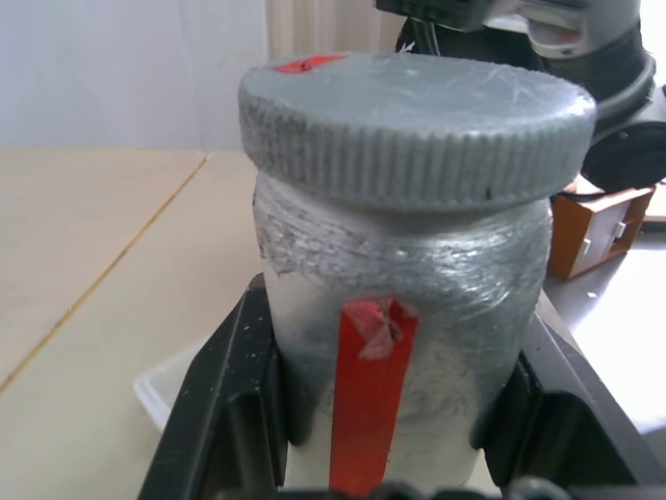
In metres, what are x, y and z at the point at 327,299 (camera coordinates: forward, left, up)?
(0.057, 0.001, -0.007)

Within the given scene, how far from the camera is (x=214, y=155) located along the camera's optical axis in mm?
615

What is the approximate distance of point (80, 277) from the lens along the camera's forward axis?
34.5 centimetres

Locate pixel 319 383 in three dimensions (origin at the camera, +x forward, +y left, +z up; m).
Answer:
(0.063, 0.002, -0.020)

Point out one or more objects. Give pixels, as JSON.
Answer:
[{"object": "lid", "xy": [415, 124]}]

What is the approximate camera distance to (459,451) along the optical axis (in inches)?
2.72

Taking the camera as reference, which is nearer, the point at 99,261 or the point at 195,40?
the point at 99,261

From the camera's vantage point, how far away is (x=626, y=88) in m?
0.25

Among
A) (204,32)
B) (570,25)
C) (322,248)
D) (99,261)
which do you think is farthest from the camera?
(204,32)

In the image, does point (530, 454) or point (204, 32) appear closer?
point (530, 454)

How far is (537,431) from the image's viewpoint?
6.2cm

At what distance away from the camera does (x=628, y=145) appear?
0.26 m

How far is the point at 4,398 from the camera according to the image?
0.792 ft

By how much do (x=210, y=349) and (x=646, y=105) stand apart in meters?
0.31

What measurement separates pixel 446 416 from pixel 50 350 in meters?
0.30

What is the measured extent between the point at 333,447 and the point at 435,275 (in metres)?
0.03

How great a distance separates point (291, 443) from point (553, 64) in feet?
0.87

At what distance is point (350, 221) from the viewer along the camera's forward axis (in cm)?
5.4
